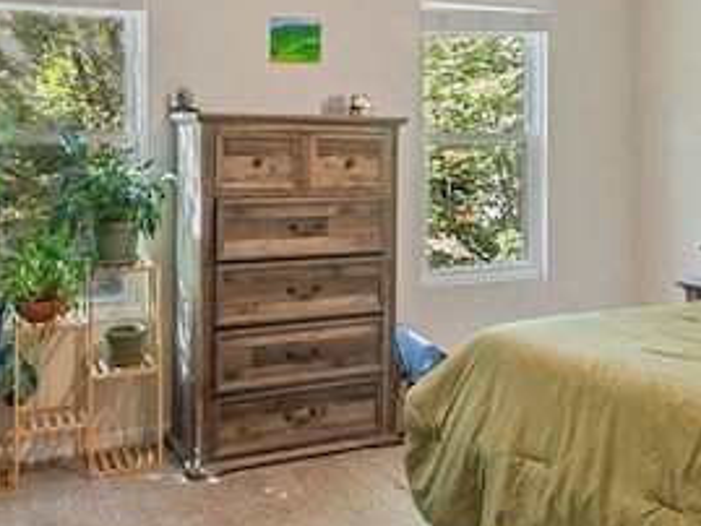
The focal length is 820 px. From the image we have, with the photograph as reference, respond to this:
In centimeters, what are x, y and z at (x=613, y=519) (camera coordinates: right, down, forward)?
(55, 53, 181)

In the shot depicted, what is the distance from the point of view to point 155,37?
11.5 feet

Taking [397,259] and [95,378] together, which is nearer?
[95,378]

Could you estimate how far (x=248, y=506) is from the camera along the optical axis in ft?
10.2

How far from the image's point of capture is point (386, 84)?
4015mm

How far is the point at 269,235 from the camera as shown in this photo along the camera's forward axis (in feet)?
11.2

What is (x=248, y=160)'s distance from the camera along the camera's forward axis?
3.32 meters

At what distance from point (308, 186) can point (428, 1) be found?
1.30 meters

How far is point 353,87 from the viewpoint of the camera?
12.9 ft

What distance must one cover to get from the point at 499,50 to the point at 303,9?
47.1 inches

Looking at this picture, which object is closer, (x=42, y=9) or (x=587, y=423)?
(x=587, y=423)

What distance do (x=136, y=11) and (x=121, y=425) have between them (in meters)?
1.79

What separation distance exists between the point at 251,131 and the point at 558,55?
2.02m

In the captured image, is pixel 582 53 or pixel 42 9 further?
pixel 582 53

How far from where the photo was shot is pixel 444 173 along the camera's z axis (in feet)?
14.1

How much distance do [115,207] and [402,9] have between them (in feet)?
5.80

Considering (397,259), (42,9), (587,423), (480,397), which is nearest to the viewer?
(587,423)

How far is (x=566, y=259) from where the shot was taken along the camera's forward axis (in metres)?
4.61

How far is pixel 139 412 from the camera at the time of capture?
3.70 m

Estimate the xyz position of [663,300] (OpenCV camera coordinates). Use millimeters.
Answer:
(1748, 191, 4650)

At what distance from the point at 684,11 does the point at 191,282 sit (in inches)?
117

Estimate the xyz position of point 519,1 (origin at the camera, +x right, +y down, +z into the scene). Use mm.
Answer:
(912, -1414, 4251)

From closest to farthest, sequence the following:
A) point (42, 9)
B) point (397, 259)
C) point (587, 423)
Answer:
point (587, 423) → point (42, 9) → point (397, 259)
